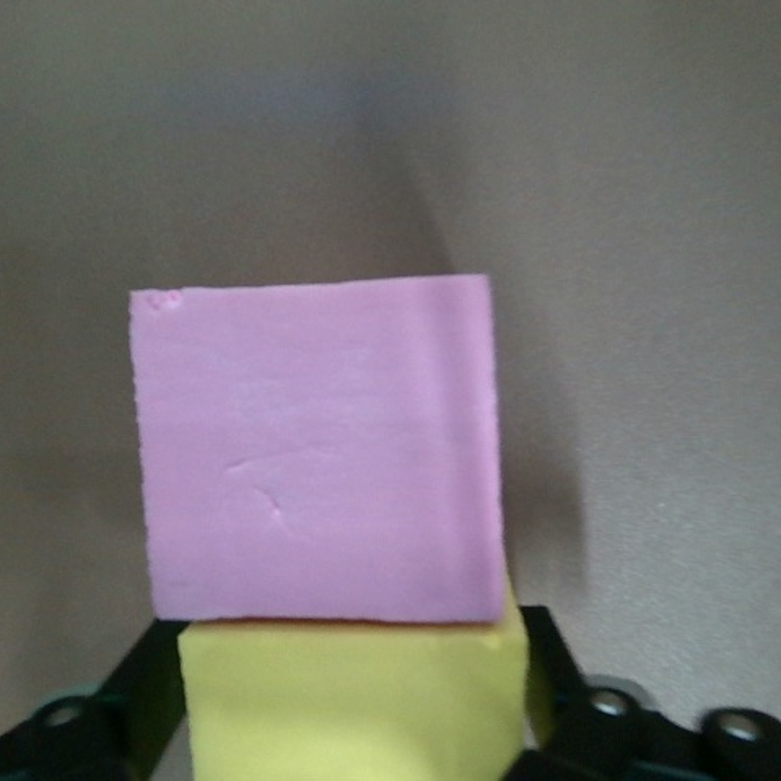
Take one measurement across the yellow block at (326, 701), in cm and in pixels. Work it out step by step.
Actual span ≈ 6.3 cm
Edge pixels: (189, 718), (527, 677)
Span in the image = √((527 - 189)² + (718 - 677)²) = 340 px
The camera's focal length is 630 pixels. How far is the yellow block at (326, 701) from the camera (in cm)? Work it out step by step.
Depth = focal length × actual span / span in the image = 630 × 6.3 / 340 = 11.7 cm
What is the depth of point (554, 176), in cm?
15.8
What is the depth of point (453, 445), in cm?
10.7
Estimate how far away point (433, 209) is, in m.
0.161
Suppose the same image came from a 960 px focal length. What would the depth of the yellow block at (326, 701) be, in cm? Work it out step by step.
Depth = focal length × actual span / span in the image = 960 × 6.3 / 340 = 17.8 cm
